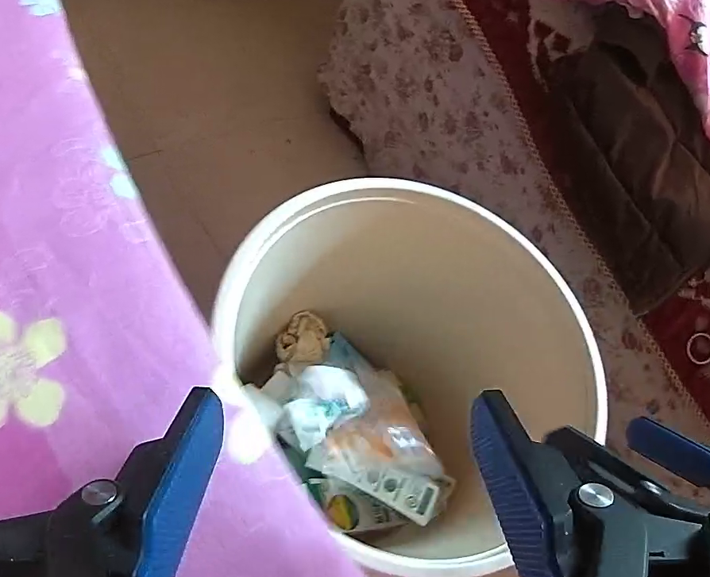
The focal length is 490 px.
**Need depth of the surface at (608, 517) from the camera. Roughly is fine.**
Roughly 3 in.

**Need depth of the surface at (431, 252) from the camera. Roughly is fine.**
Roughly 15 in.

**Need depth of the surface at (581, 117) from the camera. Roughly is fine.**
Roughly 18 in.

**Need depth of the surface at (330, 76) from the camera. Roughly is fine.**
Roughly 35 in.

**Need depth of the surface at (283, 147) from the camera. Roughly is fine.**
Roughly 34 in.

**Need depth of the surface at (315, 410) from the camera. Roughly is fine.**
Roughly 16 in.

